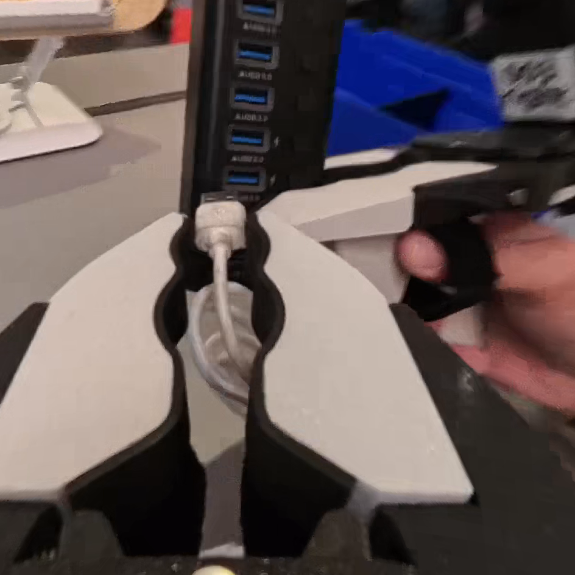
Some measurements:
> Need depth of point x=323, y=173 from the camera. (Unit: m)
0.179 metres.
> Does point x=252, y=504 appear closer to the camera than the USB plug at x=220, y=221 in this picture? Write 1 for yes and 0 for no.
0
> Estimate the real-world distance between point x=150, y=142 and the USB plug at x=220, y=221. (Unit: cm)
38.7 centimetres.
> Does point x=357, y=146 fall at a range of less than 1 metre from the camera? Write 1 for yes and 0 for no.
1
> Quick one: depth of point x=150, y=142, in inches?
18.9 inches.
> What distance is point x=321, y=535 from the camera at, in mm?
61 millimetres.
